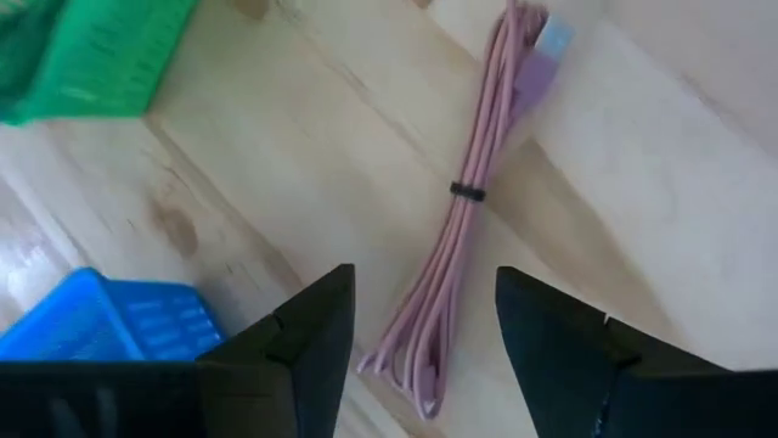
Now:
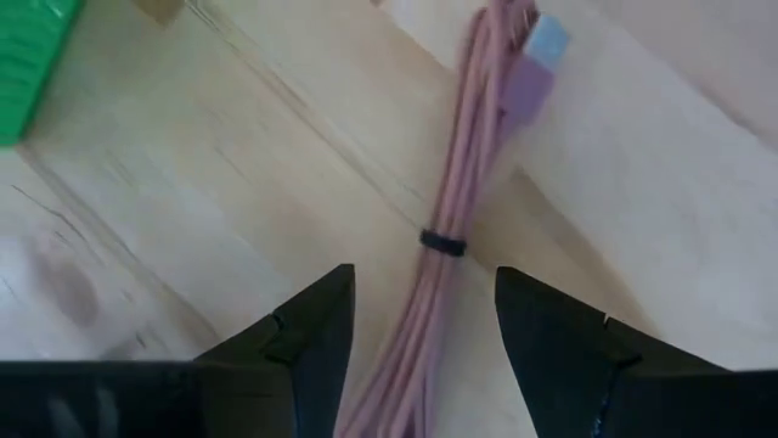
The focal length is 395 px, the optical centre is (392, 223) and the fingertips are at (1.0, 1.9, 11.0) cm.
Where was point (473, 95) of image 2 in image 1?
[494, 78]
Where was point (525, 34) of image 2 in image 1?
[538, 32]
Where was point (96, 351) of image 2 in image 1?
[196, 275]
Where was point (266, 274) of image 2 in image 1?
[330, 221]
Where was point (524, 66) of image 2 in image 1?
[535, 56]
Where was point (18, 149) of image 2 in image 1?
[143, 118]
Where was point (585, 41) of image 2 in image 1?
[588, 38]
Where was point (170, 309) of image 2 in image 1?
[255, 246]
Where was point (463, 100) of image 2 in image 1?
[486, 83]
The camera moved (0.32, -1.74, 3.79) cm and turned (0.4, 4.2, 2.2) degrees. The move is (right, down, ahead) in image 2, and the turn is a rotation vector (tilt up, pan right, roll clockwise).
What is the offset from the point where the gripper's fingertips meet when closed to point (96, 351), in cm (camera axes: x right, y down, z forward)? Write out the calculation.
Match in image 1: (196, 275)
Lens distortion: small
Corrected for the turn = (196, 275) rotated by (-0.4, -4.2, -2.2) degrees = (161, 288)
Shift in x = 161 - 96 = 65 px
Pixels from centre = 161 - 392 = -231 px
Depth = (focal length * move right - pixels from centre * move ahead) / shift = (395 * 0.32 - (-231) * 3.79) / 65 = (126.4 - (-875.49)) / 65 = 1001.89 / 65 = 15.4 cm
Right of the camera: about -11.7 cm
Down from the camera: about 5.1 cm
From the fingertips = (right, down, depth) - fingertips = (-11.7, 5.1, 15.4) - (1.0, 1.9, 11.0) = (-12.7, 3.2, 4.4) cm
Is that point where the fingertips would close? no
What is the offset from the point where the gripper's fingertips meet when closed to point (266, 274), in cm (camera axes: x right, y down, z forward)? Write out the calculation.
Match in image 1: (330, 221)
Lens distortion: small
Corrected for the turn = (330, 221) rotated by (-0.4, -4.2, -2.2) degrees = (300, 227)
Shift in y = 227 - 274 = -47 px
Pixels from centre = 227 - 223 = 4 px
Depth = (focal length * move down - pixels from centre * move ahead) / shift = (395 * (-1.74) - 4 * 3.79) / (-47) = (-687.3 - 15.16) / (-47) = -702.46 / (-47) = 14.9 cm
Right of the camera = (x - centre x) * depth / focal length = (266 - 392) * 14.9 / 395 = -4.8 cm
Down from the camera = (y - centre y) * depth / focal length = (274 - 223) * 14.9 / 395 = 1.9 cm
From the fingertips = (right, down, depth) - fingertips = (-4.8, 1.9, 14.9) - (1.0, 1.9, 11.0) = (-5.8, 0.0, 3.9) cm
Is that point where the fingertips would close? no
